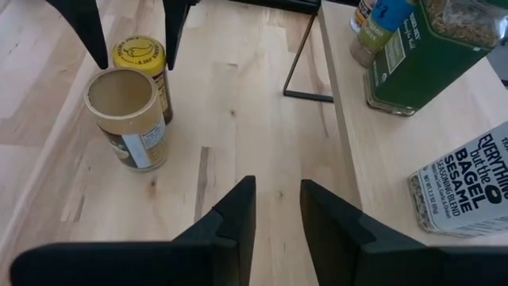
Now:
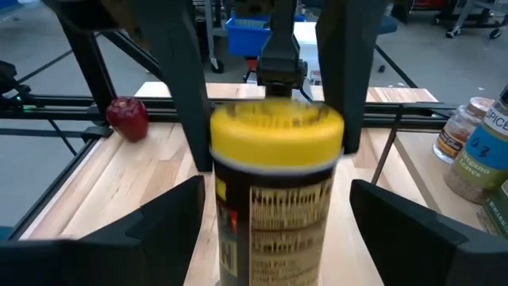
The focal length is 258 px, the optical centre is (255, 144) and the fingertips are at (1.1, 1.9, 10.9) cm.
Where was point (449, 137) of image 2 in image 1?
[364, 5]
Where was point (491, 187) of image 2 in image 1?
[380, 50]
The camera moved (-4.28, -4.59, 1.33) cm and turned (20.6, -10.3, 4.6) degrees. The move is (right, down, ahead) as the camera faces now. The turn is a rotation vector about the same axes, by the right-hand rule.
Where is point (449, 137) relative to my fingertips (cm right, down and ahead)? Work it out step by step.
Same point in image 1: (364, 5)
Lens distortion: small
Without the rotation = (364, 5) rotated by (-20.6, 10.3, -4.6) degrees = (398, 93)
Shift in x = 398 − 449 = -51 px
Pixels from centre = 398 − 255 = 143 px
Depth = (focal length × move right − pixels from centre × move ahead) / shift = (258 × (-4.28) − 143 × 1.33) / (-51) = (-1104.24 − 190.19) / (-51) = -1294.43 / (-51) = 25.4 cm
Right of the camera ≈ 19.3 cm
Down from the camera ≈ -0.7 cm
From the fingertips = (right, down, depth) − fingertips = (19.3, -0.7, 25.4) − (1.1, 1.9, 10.9) = (18.2, -2.6, 14.5) cm
Between the fingers? no
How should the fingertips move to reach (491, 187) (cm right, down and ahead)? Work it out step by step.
Same point in image 1: (380, 50)
Lens distortion: small
Without the rotation = (380, 50) rotated by (-20.6, 10.3, -4.6) degrees = (427, 131)
Shift in x = 427 − 491 = -64 px
Pixels from centre = 427 − 255 = 172 px
Depth = (focal length × move right − pixels from centre × move ahead) / shift = (258 × (-4.28) − 172 × 1.33) / (-64) = (-1104.24 − 228.76) / (-64) = -1333 / (-64) = 20.8 cm
Right of the camera ≈ 19.2 cm
Down from the camera ≈ 3.4 cm
From the fingertips = (right, down, depth) − fingertips = (19.2, 3.4, 20.8) − (1.1, 1.9, 10.9) = (18.1, 1.5, 9.9) cm
Between the fingers? no
